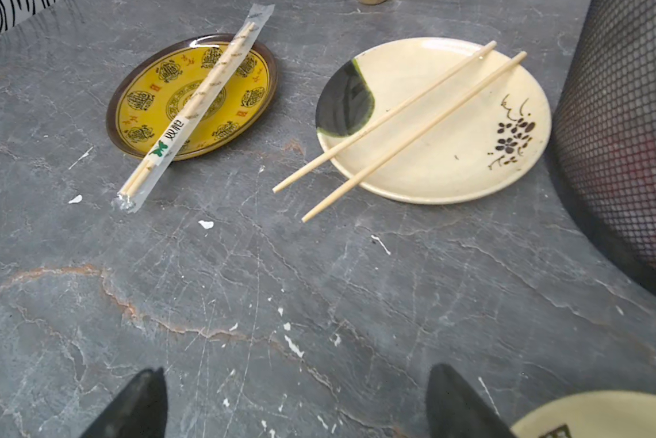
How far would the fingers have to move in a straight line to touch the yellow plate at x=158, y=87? 323 mm
